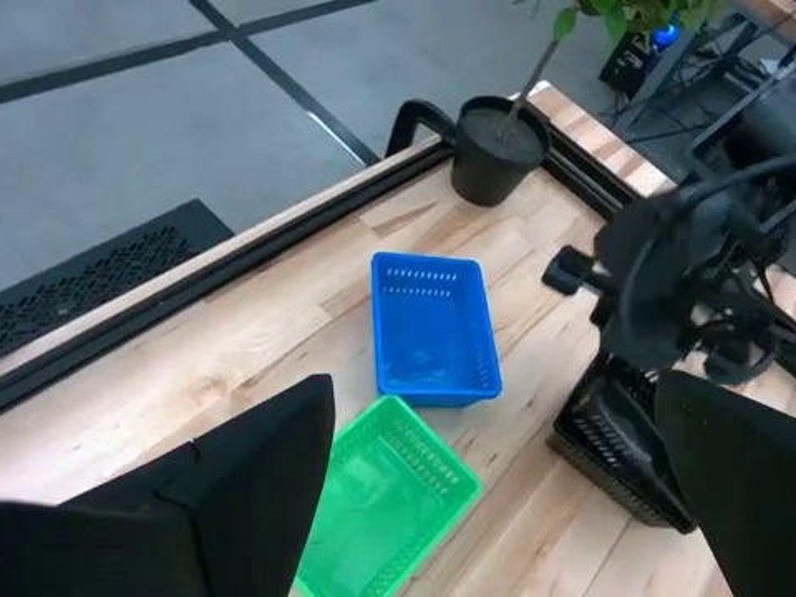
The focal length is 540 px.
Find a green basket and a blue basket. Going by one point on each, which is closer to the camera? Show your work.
Green basket: at (402, 490), depth ≈ 48.1 cm
Blue basket: at (435, 345), depth ≈ 57.9 cm
Comparison: 48.1 < 57.9
Closer to the camera: green basket
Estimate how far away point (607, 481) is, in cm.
51.3
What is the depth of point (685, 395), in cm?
9.5
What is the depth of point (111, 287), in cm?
79.1
